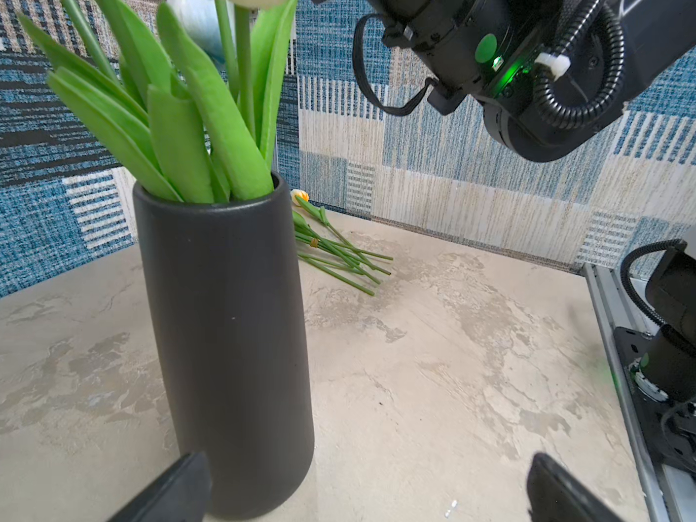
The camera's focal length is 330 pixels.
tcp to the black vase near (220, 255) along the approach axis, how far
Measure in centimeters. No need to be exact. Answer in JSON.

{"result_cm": 7}

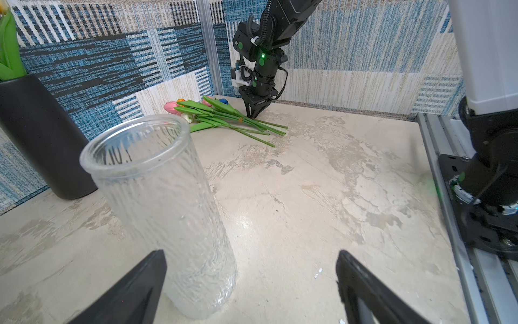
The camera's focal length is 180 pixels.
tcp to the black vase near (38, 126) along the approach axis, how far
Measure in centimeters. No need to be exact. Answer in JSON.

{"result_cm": 23}

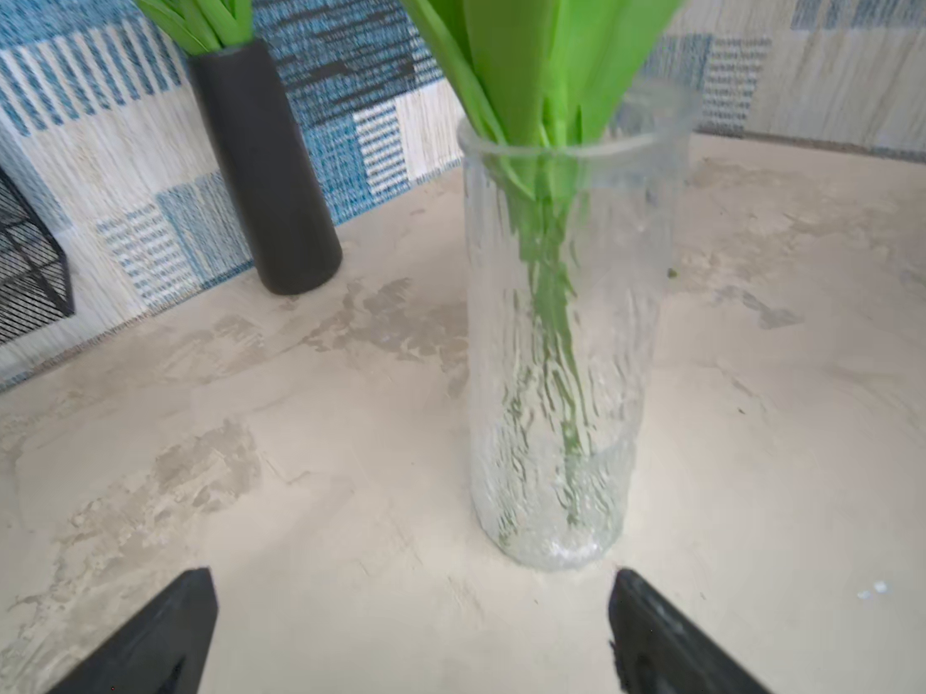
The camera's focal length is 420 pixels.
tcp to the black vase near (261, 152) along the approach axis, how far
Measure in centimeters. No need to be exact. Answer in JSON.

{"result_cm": 36}

